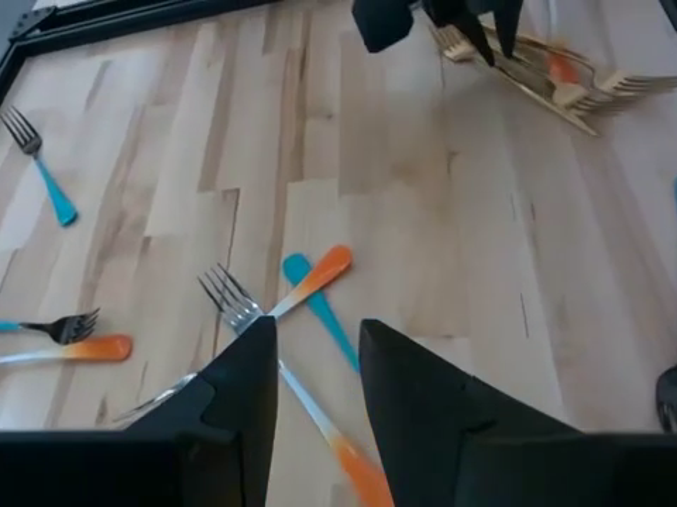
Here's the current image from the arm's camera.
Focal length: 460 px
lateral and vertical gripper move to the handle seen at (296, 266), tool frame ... right by 0.4 cm, down by 7.1 cm
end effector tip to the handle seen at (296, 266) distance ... 24.2 cm
